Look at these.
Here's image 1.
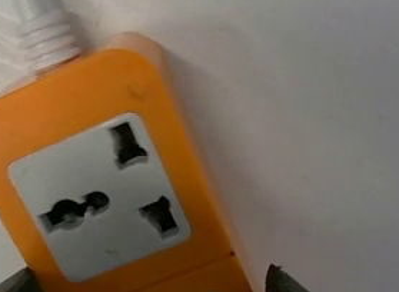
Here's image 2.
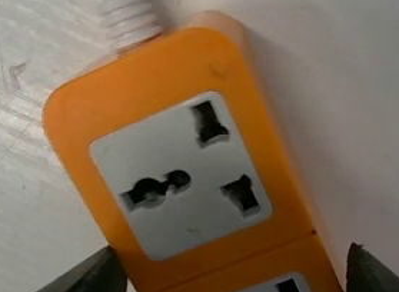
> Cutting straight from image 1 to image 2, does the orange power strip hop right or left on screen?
Right.
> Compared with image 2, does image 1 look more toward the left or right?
Right.
